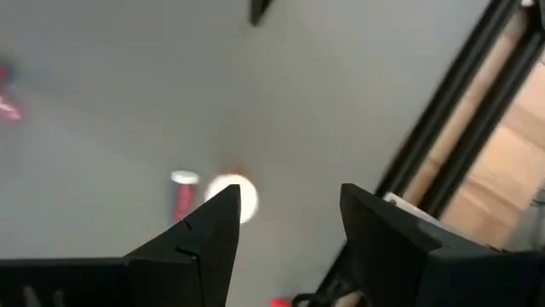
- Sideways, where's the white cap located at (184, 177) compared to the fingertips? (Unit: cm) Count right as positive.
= -9.9
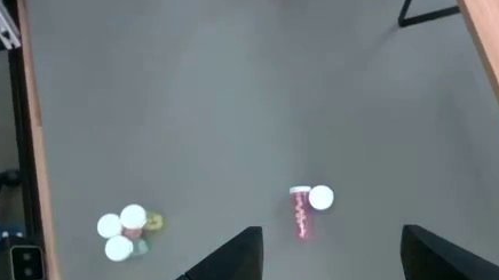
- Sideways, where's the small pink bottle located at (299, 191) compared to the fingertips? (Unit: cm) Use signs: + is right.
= -1.8
